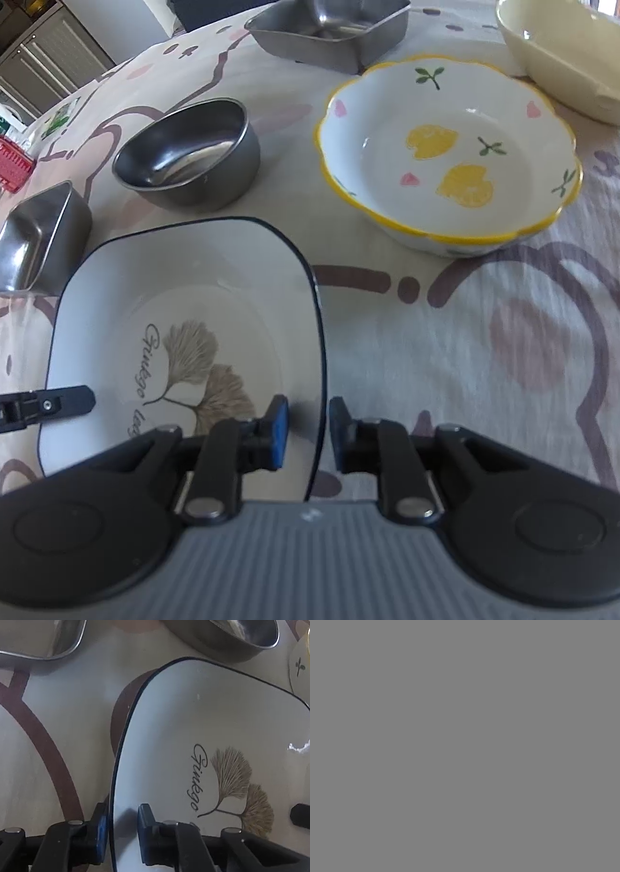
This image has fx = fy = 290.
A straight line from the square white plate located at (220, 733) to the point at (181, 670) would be 6.4 cm long.
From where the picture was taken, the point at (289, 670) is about 28.9 cm away.
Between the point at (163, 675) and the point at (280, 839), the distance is 16.8 cm.
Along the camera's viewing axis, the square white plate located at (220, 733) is 21.9 cm out.
